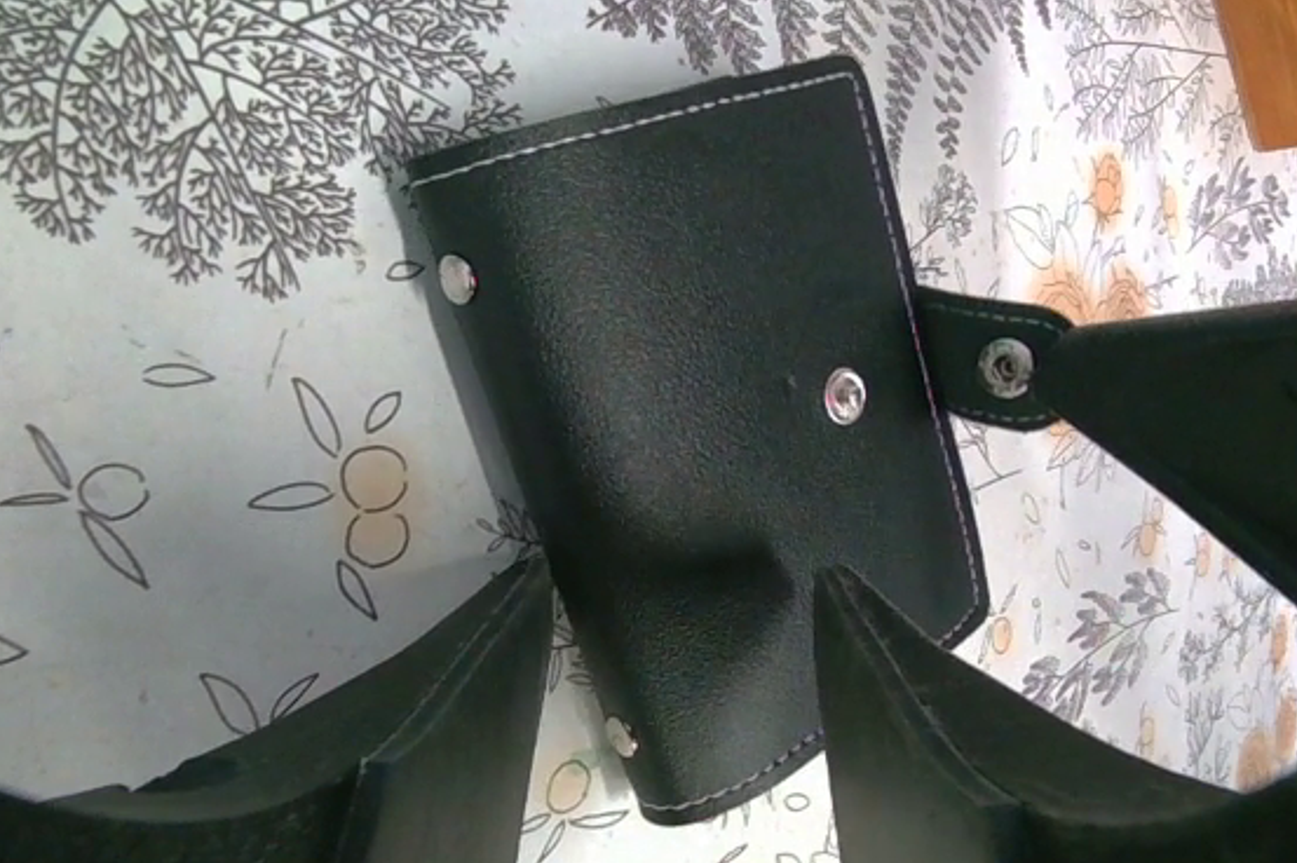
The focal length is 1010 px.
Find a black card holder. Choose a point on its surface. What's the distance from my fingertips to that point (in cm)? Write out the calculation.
Where the fingertips would meet: pixel (684, 583), depth ≈ 14.9 cm
Black card holder: pixel (669, 247), depth ≈ 14.6 cm
Forward = object depth - fingertip depth = 14.6 - 14.9 = -0.3 cm
Right of the fingertips ≈ -0.2 cm
Down from the fingertips ≈ -4.9 cm
Distance = sqrt(forward^2 + right^2 + down^2) = sqrt((-0.3)^2 + (-0.2)^2 + (-4.9)^2) = 4.9 cm
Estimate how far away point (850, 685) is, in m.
0.114
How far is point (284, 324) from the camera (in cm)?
12.6
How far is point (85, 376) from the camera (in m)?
0.111
